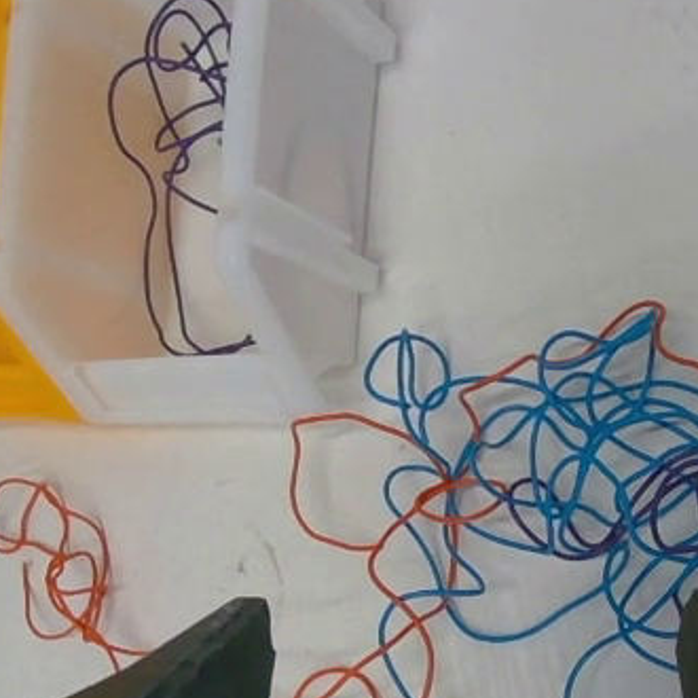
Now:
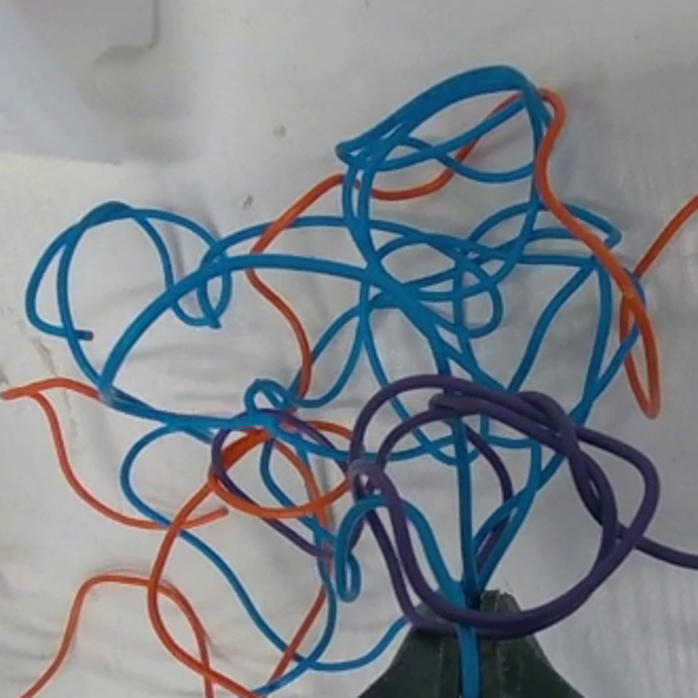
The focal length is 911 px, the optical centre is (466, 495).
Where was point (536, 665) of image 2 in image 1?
on the gripper
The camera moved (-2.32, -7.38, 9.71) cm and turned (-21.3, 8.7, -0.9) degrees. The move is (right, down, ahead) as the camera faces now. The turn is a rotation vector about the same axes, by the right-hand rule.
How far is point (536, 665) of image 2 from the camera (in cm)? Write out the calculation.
In image 1: it moves with the camera, so can't triangulate
Depth ≈ 10.8 cm
